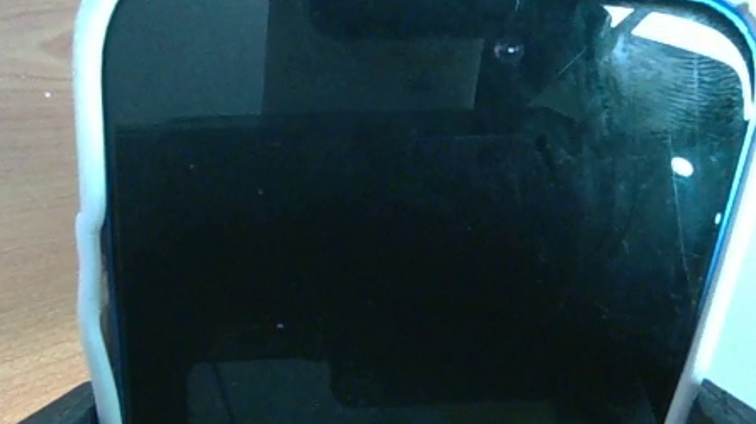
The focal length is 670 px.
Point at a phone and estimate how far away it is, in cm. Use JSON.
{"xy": [417, 185], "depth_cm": 7.3}
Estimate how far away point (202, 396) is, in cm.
7.8
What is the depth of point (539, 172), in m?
0.073
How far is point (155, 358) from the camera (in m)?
0.077
